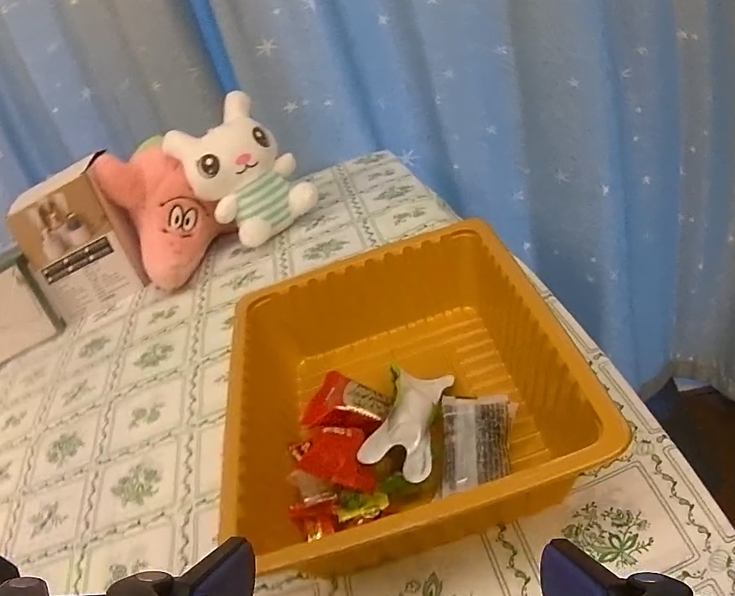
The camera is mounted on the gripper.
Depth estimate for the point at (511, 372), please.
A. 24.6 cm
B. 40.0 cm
B
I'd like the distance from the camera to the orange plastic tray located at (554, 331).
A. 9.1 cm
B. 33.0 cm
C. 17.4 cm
B
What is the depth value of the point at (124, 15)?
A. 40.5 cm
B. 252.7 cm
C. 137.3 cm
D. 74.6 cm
D
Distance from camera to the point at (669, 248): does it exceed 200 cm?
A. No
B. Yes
A
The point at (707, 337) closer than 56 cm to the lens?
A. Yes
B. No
B
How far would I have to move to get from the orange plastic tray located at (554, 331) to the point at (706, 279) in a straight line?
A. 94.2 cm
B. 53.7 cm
A
